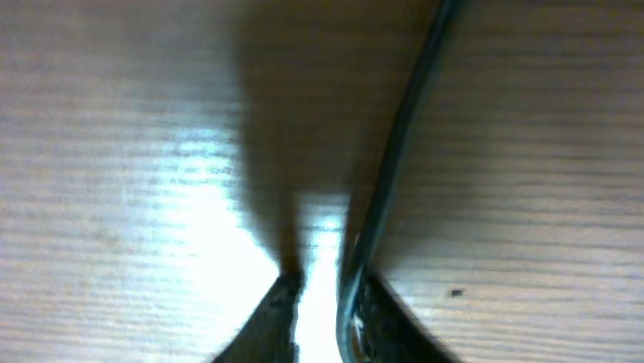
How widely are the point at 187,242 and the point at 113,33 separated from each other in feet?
0.173

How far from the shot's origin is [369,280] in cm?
8.7

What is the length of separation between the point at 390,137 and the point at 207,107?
4.1 centimetres

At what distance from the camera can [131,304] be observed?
0.331 feet

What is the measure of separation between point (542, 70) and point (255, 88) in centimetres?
6.0

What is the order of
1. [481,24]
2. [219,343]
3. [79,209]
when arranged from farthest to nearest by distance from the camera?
[219,343], [79,209], [481,24]

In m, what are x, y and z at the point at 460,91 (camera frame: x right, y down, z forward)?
(0.030, -0.019, 0.070)

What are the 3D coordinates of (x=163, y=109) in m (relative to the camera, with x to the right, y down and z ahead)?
(-0.035, -0.016, 0.073)

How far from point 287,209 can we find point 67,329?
0.292 ft

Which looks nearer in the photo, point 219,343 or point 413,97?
point 413,97

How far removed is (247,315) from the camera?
102 mm

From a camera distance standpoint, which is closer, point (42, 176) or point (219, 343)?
point (42, 176)

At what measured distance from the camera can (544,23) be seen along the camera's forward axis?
6.3 centimetres

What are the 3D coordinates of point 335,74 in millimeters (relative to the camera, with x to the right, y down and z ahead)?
(3, -22, 68)

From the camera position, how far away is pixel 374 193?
0.265 feet

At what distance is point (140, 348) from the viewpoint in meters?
0.110

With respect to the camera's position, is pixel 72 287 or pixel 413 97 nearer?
pixel 413 97

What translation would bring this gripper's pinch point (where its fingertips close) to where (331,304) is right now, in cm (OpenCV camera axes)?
(0.4, 0.2, 0.3)

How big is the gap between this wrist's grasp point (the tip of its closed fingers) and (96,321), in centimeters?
7.4

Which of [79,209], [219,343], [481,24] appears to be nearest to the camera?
[481,24]

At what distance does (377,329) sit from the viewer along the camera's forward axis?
0.075 metres

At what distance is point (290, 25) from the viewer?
0.211ft

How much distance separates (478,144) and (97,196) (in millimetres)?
95

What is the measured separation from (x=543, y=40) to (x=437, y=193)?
38 millimetres

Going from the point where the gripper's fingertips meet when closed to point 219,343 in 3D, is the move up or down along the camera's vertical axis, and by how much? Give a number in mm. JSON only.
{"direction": "down", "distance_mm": 19}

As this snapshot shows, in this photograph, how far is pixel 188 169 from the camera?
0.260 ft

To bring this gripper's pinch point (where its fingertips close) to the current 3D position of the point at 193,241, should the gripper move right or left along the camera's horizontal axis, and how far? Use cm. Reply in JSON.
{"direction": "left", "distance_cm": 3.4}
